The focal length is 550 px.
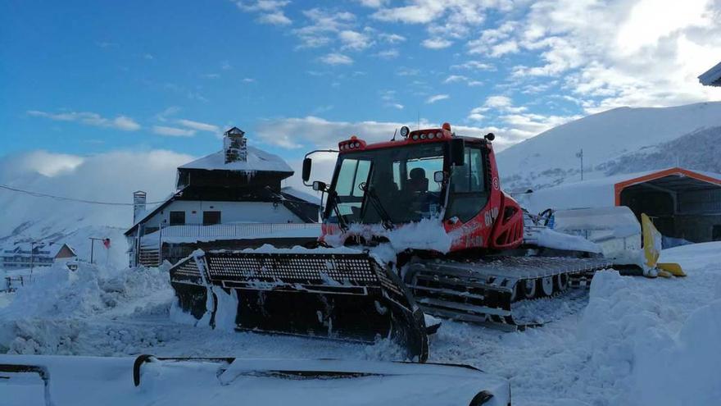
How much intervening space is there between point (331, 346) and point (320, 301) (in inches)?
17.0

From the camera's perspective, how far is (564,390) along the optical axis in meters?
3.77

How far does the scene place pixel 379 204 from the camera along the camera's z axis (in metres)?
7.15

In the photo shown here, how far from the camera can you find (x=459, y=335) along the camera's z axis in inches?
213

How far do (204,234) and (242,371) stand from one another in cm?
2949

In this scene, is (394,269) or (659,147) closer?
(394,269)

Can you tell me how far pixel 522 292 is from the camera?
748 cm

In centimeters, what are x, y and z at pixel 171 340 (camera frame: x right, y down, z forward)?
(-198, 144, 579)

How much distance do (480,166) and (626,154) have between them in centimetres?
6654

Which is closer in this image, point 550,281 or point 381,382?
point 381,382

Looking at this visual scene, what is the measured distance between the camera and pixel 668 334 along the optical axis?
3.61 m

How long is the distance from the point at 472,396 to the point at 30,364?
220 centimetres

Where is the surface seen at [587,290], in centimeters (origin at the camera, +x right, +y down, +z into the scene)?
(374, 145, 910)

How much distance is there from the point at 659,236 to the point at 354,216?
7234mm

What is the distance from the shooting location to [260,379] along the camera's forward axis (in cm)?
270

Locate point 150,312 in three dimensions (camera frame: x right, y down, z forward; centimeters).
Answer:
(-274, 143, 720)

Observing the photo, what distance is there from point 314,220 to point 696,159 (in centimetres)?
3602

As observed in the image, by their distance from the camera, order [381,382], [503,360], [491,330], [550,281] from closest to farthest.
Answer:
[381,382] < [503,360] < [491,330] < [550,281]

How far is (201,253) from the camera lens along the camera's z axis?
20.1 feet

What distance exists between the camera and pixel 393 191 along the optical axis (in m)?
7.24

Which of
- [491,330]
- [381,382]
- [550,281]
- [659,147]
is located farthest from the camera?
[659,147]

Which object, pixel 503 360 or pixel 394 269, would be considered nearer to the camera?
pixel 503 360

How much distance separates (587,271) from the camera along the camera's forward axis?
30.9 feet
